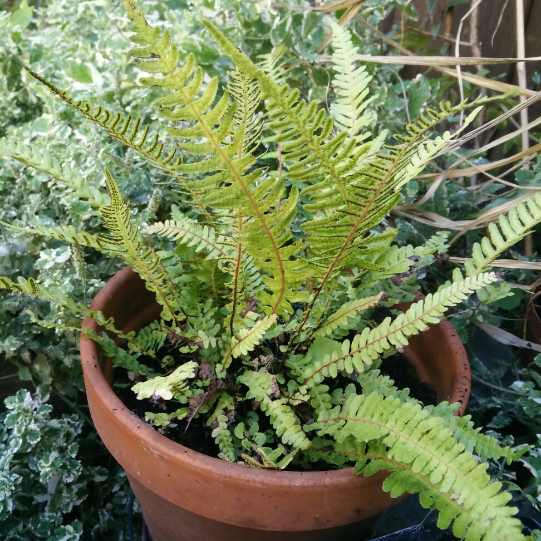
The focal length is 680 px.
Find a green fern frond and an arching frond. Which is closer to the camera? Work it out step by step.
Green fern frond: pixel (225, 160), depth ~ 36.4 cm
Arching frond: pixel (383, 334), depth ~ 45.6 cm
Comparison: 36.4 < 45.6
Closer: green fern frond
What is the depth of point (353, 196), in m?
0.407
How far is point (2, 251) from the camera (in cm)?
65.0
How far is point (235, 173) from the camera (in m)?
0.370
